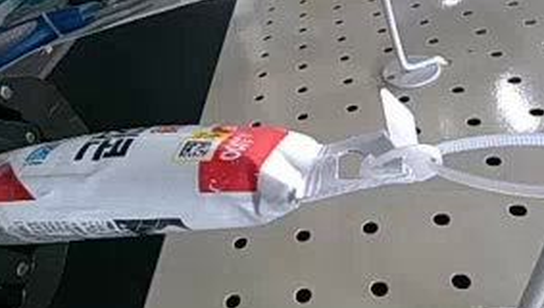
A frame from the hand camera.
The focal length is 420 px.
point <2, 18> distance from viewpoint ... 270 mm
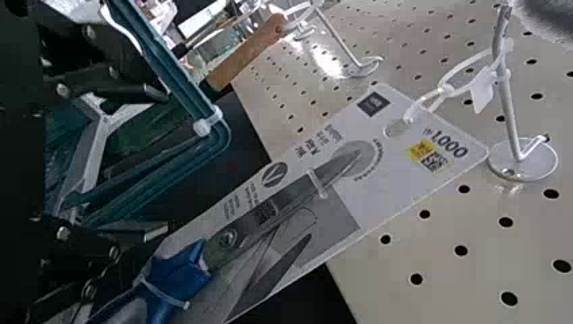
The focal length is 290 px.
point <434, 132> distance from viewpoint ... 113 mm
